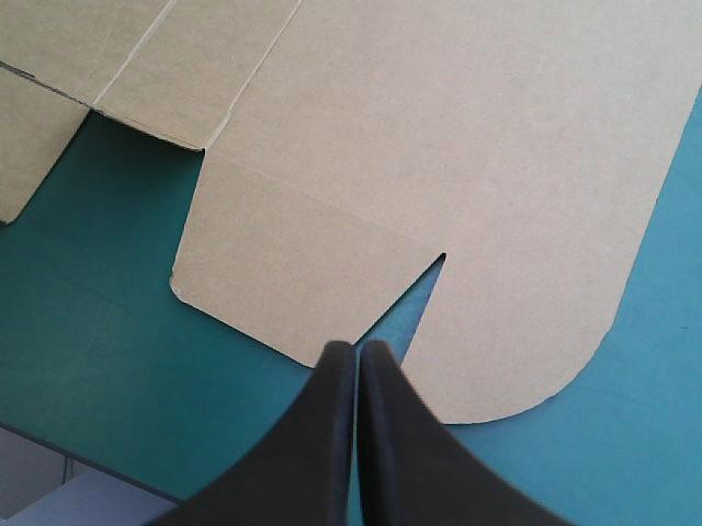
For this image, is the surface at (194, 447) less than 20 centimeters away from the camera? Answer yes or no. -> No
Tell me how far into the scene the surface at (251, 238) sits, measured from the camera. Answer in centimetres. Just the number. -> 35.1
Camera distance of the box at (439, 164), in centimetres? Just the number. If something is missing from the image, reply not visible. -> 35.5
